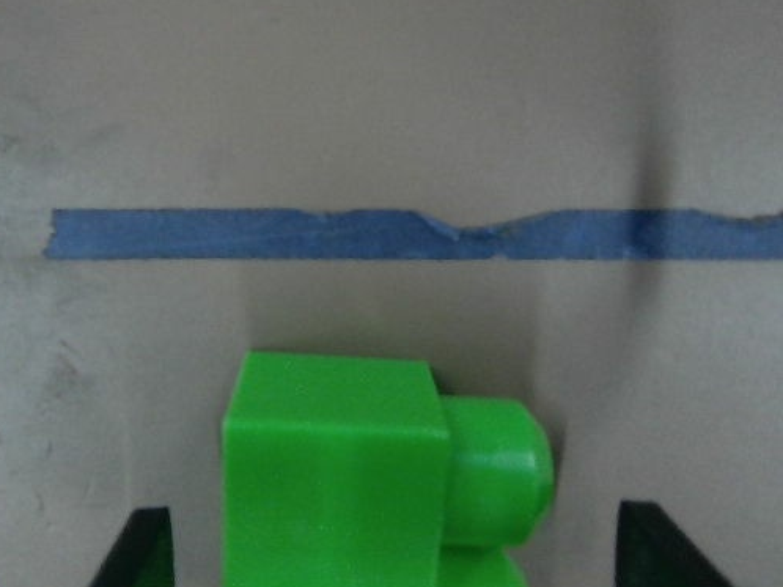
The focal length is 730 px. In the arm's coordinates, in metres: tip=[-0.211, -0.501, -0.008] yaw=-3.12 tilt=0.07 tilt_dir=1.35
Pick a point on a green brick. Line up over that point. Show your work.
Green brick: pixel (349, 496)
Spot straight below the gripper: (390, 521)
Offset right in the picture ≈ -0.008 m
Offset up in the picture ≈ 0.025 m
Picture right, in the arm's axes = (cos(yaw), sin(yaw)) = (cos(-3.12), sin(-3.12)) = (-1.000, -0.022)
Picture up, in the arm's axes = (-sin(yaw), cos(yaw)) = (0.022, -1.000)
Move = offset right * picture right + offset up * picture up = -0.008 * (-1.000, -0.022) + 0.025 * (0.022, -1.000) = (0.009, -0.025) m
Goal = tip + move = (-0.211, -0.501) + (0.009, -0.025) = (-0.202, -0.526) m
Distance to move = sqrt(0.009^2 + (-0.025)^2) = 0.027 m
Lined up already (within 0.02 m)? 0.027 >= 0.02, so no
